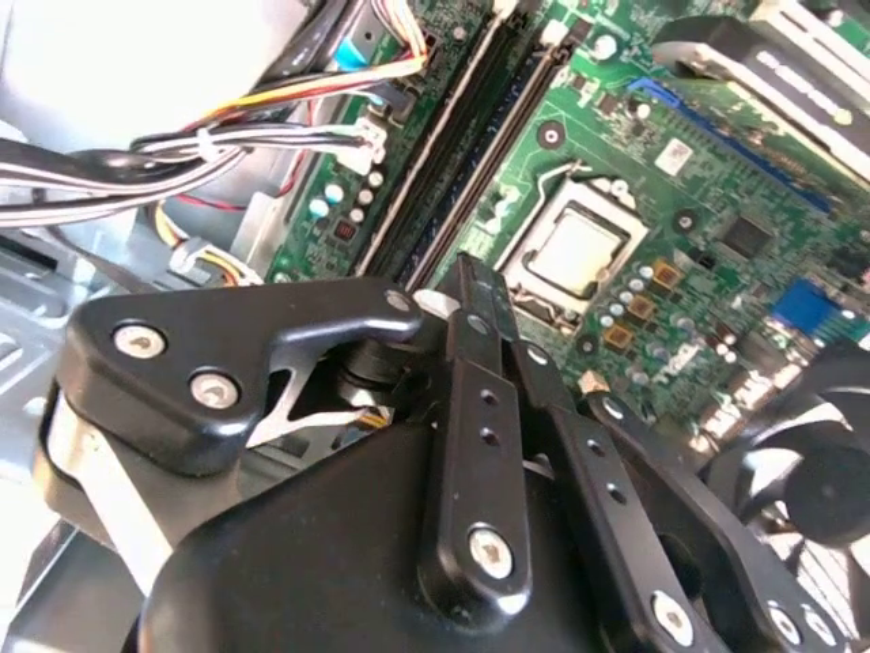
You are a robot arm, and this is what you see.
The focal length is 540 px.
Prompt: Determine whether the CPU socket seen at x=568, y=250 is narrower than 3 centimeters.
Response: No

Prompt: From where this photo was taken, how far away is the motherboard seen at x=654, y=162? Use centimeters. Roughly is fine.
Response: 23 centimeters

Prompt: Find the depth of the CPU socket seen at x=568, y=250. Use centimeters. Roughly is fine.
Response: 25 centimeters

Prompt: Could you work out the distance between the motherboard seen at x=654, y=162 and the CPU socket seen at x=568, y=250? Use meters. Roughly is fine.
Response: 0.05 meters

